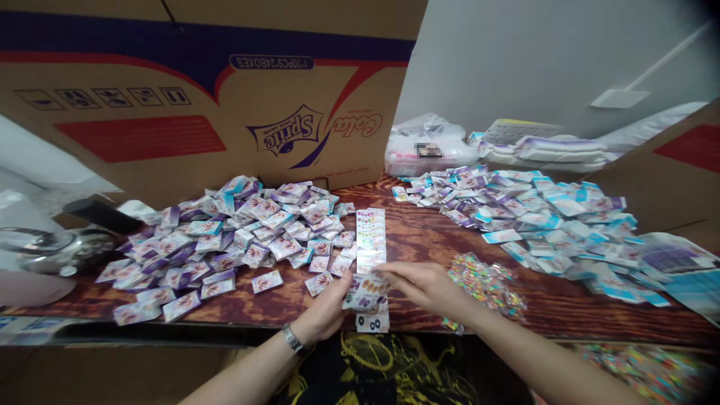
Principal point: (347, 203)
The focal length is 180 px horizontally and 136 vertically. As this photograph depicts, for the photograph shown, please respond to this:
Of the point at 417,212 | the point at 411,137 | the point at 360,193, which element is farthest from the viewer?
the point at 411,137

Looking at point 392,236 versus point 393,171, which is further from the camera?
point 393,171

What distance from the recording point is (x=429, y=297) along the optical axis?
216 mm

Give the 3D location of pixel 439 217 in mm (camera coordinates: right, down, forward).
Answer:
(304, 63, 583)

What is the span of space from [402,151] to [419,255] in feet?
1.583

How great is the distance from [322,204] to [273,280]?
0.267 m

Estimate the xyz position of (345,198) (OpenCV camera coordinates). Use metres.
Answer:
(-0.009, -0.024, 0.637)

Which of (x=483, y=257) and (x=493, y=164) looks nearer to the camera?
(x=483, y=257)

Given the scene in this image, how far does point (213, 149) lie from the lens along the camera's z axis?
1.229 feet

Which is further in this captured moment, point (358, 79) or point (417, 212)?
point (417, 212)

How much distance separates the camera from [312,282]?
0.381m

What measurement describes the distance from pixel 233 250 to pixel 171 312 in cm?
17.4

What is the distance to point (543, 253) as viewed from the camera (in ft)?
1.539

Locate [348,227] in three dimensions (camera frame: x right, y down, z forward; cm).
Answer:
(0.0, 9.8, 54.4)

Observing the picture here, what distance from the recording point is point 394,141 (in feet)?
2.344

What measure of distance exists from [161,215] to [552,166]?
118.3 centimetres

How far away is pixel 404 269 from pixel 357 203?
1.341 ft

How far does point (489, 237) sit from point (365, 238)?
0.381 metres

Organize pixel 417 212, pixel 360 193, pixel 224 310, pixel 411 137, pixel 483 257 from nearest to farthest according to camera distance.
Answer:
pixel 224 310, pixel 483 257, pixel 417 212, pixel 360 193, pixel 411 137

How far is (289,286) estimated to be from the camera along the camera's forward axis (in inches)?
15.76

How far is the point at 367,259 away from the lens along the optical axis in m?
0.427

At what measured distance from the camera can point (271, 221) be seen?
39.6 cm

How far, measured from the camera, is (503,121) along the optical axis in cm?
61.1
